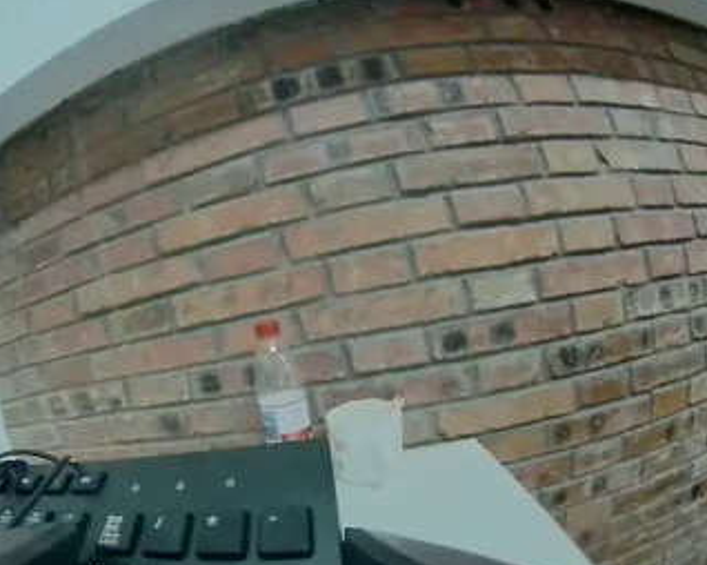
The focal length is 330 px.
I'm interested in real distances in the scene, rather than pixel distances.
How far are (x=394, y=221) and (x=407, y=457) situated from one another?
0.326 m

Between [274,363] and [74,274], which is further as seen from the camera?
[74,274]

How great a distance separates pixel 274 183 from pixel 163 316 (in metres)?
0.259

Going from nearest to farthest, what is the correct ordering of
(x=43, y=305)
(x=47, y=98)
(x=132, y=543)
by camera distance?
1. (x=132, y=543)
2. (x=47, y=98)
3. (x=43, y=305)

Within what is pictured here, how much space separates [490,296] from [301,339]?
0.276 m

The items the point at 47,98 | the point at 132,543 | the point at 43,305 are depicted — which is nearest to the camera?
the point at 132,543

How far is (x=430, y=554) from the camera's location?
6.3 centimetres

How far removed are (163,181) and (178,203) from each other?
47mm

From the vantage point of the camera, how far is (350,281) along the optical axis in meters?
0.491

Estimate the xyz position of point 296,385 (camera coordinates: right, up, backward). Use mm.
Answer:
(-64, -124, -399)

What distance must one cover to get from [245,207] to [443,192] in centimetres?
27.9

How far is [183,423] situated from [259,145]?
0.444 metres

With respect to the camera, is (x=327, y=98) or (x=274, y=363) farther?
(x=327, y=98)

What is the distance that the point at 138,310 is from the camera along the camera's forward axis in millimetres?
451

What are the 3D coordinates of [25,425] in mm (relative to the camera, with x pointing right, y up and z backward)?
(-621, -257, -402)

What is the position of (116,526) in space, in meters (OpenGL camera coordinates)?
(-0.064, -0.070, -0.064)

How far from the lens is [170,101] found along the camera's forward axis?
479mm

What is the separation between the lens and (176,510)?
0.240ft

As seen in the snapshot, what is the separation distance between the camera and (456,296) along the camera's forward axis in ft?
1.665

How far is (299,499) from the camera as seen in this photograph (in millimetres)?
85

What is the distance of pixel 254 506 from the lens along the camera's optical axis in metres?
0.080

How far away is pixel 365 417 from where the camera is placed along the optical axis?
41.2 cm

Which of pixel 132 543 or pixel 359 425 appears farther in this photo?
pixel 359 425
